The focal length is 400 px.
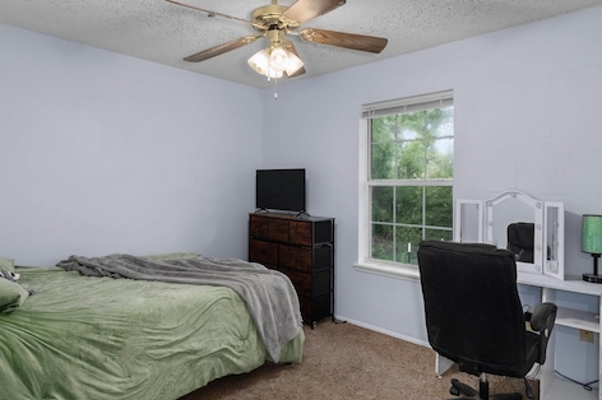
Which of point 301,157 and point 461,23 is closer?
point 461,23

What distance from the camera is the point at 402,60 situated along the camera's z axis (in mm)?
3524

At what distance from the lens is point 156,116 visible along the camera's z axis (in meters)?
3.89

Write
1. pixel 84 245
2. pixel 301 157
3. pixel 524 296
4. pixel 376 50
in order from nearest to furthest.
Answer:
pixel 376 50 → pixel 524 296 → pixel 84 245 → pixel 301 157

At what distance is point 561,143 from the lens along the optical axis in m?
2.67

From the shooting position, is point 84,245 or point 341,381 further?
point 84,245

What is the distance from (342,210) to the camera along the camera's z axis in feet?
13.1

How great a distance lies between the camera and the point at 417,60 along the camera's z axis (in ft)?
11.2

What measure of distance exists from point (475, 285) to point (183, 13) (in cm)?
254

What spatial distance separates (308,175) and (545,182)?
7.41 ft

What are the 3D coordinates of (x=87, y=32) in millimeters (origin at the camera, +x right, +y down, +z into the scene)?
(-1675, -1318, 3126)

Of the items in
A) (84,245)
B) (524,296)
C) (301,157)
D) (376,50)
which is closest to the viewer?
(376,50)

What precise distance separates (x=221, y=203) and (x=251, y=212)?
418 millimetres

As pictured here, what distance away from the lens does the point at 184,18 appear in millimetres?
2835

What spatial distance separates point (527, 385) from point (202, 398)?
7.07ft

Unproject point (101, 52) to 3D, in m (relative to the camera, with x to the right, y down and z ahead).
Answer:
(-1.76, -1.30, 3.51)

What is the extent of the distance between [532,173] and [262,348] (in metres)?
2.28

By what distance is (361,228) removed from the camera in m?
3.90

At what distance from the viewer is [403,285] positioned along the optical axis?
11.7ft

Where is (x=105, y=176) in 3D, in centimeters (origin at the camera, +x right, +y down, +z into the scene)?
(-174, -21, 357)

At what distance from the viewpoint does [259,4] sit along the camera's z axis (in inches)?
103

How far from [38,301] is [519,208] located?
3163 millimetres

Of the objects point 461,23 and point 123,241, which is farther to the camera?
point 123,241
